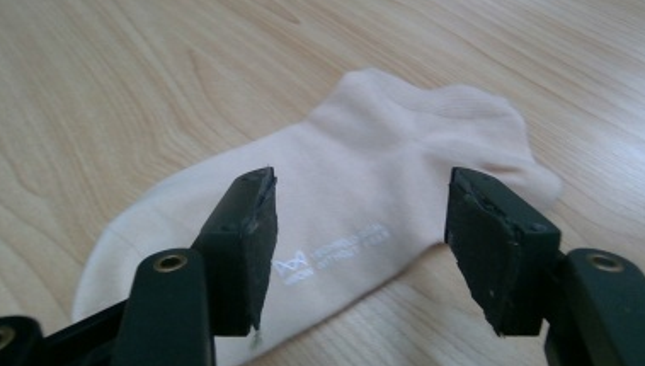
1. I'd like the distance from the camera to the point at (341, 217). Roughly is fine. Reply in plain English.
Its depth is about 0.15 meters.
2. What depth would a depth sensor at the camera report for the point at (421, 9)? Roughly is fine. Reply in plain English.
Somewhere near 0.21 meters.
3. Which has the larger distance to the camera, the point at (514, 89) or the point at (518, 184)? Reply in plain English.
The point at (514, 89) is deeper.
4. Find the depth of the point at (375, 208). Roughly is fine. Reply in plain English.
The depth is 0.15 meters.
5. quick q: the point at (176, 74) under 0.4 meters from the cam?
Yes.
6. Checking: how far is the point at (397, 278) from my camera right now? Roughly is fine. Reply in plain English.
0.13 meters.
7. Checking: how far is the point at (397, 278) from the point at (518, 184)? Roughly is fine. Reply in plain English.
My estimate is 0.07 meters.
